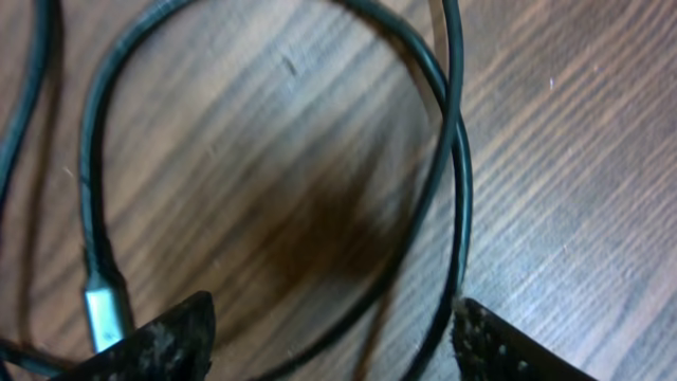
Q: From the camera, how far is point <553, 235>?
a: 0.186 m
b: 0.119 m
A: b
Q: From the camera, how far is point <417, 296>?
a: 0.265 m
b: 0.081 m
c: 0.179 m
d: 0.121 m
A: d
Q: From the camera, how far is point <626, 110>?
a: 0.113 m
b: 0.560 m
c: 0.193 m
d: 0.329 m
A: a
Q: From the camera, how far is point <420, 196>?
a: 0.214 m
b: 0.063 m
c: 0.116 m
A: c
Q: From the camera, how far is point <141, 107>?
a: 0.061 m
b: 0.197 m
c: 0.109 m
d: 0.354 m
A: c
